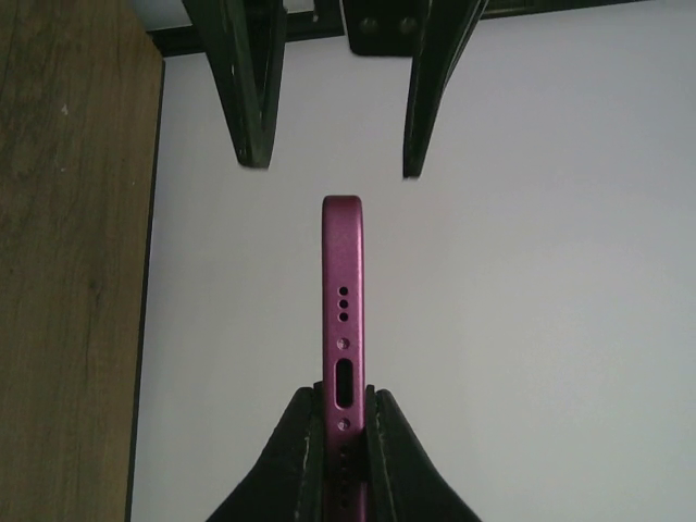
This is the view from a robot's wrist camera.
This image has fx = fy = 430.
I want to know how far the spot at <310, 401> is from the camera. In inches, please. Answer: 3.2 inches
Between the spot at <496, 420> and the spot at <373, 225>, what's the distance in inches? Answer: 11.2 inches
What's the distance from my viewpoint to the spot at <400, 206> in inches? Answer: 22.8 inches
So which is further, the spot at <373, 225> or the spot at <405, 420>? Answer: The spot at <373, 225>
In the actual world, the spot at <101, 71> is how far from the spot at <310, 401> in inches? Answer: 21.6 inches
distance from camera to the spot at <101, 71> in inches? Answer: 19.2 inches
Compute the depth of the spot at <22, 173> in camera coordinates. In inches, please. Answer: 14.3 inches
